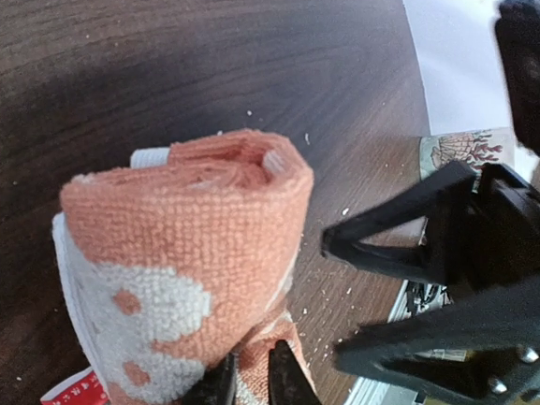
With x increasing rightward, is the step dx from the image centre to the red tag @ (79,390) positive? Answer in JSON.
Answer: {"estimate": "no"}
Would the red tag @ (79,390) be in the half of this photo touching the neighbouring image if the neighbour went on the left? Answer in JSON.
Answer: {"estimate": "yes"}
